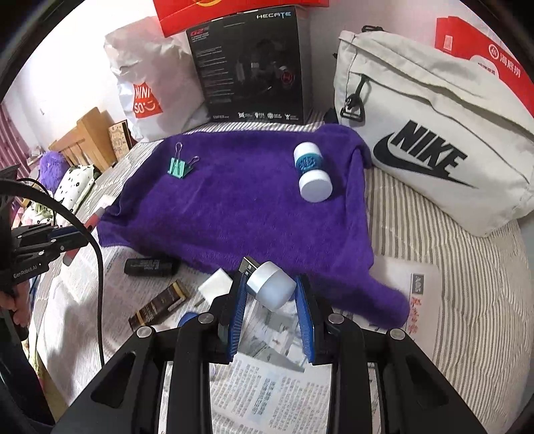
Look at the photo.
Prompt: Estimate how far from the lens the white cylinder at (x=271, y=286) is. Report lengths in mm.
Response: 107

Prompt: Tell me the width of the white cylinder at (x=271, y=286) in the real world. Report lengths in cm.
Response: 2.5

